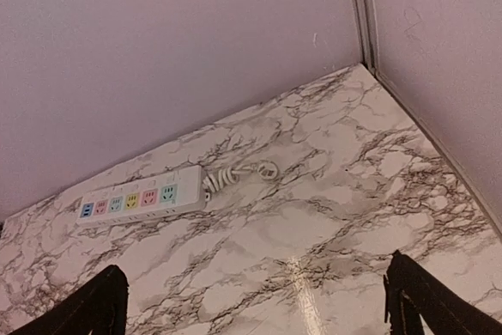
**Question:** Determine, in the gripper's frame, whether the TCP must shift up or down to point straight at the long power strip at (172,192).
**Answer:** down

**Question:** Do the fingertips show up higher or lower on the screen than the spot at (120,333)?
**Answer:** higher

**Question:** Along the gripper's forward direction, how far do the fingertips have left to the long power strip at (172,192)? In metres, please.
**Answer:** around 0.344 m

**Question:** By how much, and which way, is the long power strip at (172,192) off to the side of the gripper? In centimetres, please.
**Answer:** 13.5 cm left

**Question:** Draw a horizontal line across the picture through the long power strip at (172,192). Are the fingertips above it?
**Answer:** no

